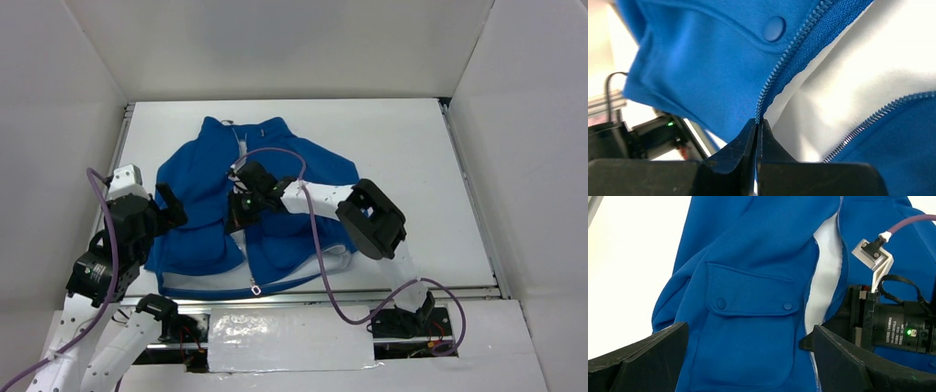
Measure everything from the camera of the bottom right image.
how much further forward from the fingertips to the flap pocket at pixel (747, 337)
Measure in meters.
It's 0.092 m.
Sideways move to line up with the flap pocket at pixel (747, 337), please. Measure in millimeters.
Looks like 10 mm to the left.
